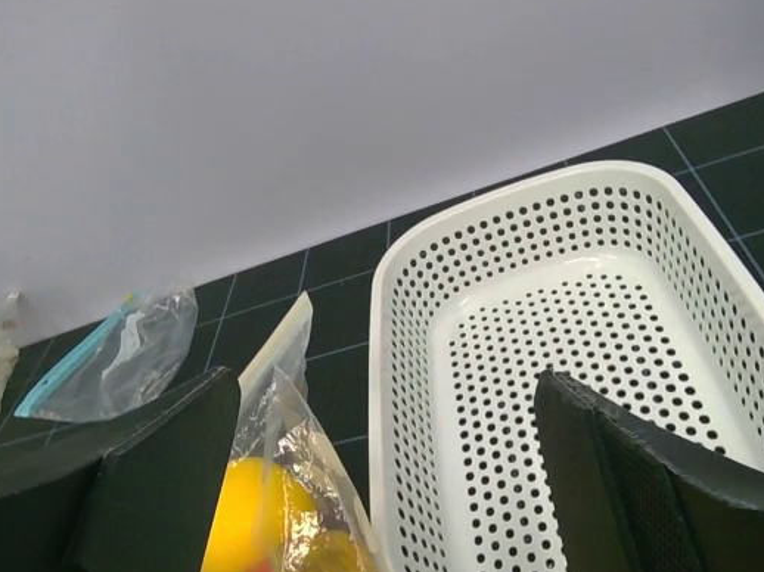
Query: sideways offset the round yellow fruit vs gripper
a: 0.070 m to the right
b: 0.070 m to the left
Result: b: 0.070 m to the left
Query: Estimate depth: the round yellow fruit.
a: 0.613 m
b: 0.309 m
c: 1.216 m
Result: b: 0.309 m
